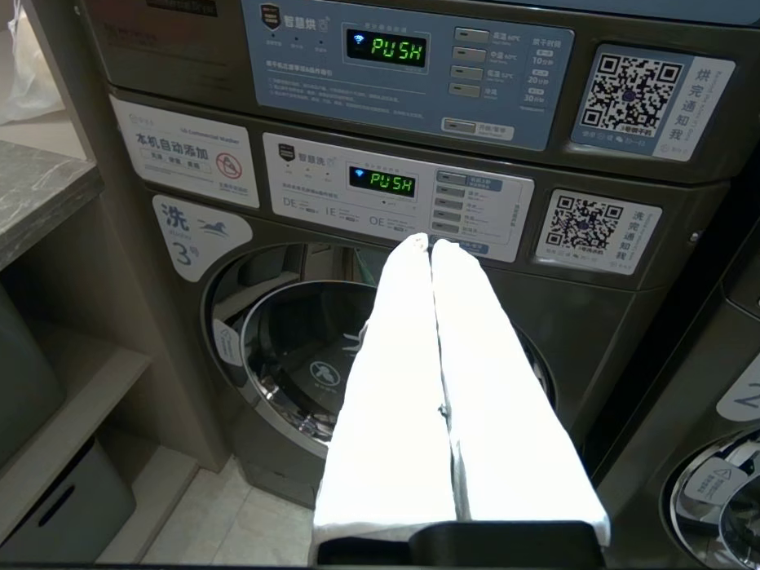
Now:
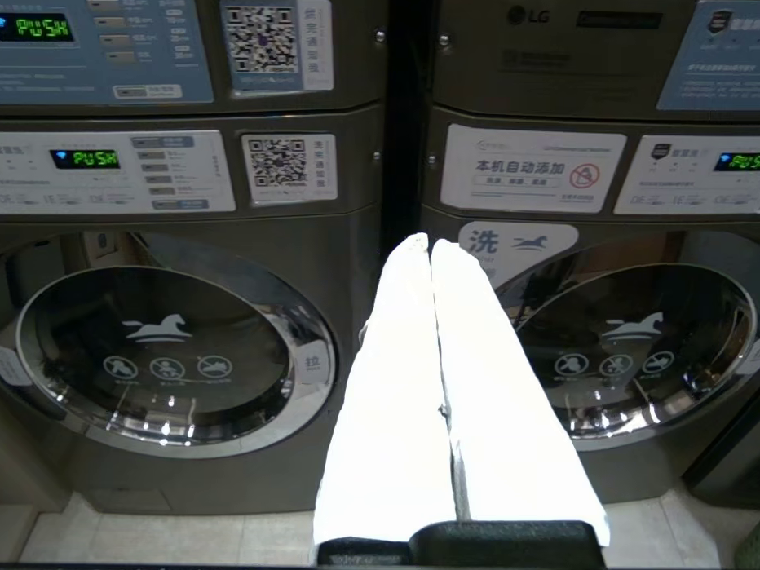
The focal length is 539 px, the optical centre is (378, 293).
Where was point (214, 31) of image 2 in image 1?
[579, 78]
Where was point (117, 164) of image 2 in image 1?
[412, 192]
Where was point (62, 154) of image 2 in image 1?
[360, 172]
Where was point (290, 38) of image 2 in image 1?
[664, 98]
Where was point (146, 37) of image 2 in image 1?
[501, 73]
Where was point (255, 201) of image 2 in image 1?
[538, 257]
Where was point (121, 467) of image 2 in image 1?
[288, 456]
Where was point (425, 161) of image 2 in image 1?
[754, 255]
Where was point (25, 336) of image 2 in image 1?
[251, 323]
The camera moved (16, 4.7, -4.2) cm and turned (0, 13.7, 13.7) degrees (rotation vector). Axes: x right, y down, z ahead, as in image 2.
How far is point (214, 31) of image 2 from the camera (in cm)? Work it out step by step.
Match in image 1: (579, 78)
Lens distortion: small
Corrected for the turn = (579, 78) rotated by (0, -13.7, -13.7) degrees = (390, 63)
Shift in x = 390 - 214 = 176 px
Pixels from centre = 390 - 378 = 12 px
Depth = (focal length · move right - pixels from centre · move ahead) / shift = (539 · 16 - 12 · (-4.2)) / 176 = (8624 - (-50.4)) / 176 = 8674.4 / 176 = 49.3 cm
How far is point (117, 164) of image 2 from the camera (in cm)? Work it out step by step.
Match in image 1: (412, 192)
Lens distortion: small
Corrected for the turn = (412, 192) rotated by (0, -13.7, -13.7) degrees = (258, 200)
Shift in x = 258 - 117 = 141 px
Pixels from centre = 258 - 378 = -120 px
Depth = (focal length · move right - pixels from centre · move ahead) / shift = (539 · 16 - (-120) · (-4.2)) / 141 = (8624 - 504) / 141 = 8120 / 141 = 57.6 cm
